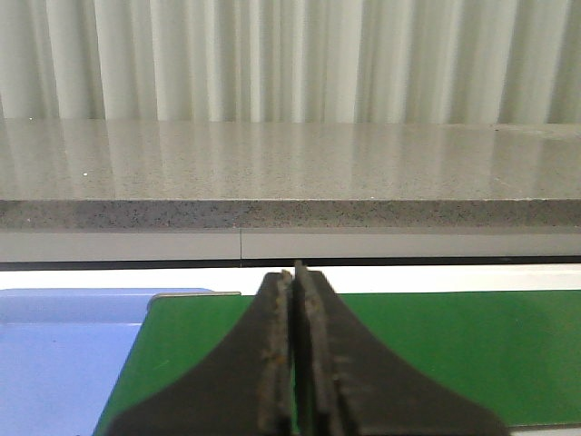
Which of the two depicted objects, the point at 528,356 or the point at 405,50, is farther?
the point at 405,50

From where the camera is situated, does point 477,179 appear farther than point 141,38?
No

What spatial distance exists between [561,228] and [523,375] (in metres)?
0.364

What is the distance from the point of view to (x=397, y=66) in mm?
1028

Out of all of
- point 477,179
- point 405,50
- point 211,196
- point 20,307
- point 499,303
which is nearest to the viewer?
point 499,303

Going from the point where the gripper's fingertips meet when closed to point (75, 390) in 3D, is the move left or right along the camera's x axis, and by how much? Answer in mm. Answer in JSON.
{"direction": "left", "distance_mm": 179}

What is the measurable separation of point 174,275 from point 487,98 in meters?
0.856

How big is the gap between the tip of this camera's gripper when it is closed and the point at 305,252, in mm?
478

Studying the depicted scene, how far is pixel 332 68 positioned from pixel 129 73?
0.471m

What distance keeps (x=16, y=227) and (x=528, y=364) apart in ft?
1.835

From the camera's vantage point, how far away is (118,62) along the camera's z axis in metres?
1.032

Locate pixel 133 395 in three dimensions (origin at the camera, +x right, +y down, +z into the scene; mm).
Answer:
(-99, 123, 284)

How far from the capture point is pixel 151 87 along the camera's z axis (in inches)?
41.79

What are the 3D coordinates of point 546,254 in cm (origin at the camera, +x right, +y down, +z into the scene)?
(35.3, 7.6, 62.4)

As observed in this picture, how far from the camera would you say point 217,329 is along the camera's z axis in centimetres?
34.9

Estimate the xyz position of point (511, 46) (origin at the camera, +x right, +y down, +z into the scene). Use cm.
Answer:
(50.3, -34.9, 103.2)

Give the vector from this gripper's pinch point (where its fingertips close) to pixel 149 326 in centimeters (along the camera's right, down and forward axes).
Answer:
(-11.0, 6.5, 23.4)

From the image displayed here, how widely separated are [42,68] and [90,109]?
13.6cm

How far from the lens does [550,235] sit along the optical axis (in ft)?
2.007

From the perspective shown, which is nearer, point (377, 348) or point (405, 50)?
point (377, 348)

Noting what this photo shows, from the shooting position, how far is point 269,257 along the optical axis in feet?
1.944

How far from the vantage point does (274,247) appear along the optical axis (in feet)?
1.924

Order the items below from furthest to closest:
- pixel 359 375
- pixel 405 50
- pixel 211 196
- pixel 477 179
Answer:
1. pixel 405 50
2. pixel 477 179
3. pixel 211 196
4. pixel 359 375

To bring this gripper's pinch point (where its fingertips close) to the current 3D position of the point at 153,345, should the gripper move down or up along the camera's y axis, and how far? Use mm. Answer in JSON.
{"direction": "down", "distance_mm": 74}

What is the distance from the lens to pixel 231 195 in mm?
570

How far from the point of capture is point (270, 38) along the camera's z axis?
1018 mm

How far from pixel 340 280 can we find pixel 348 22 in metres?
0.668
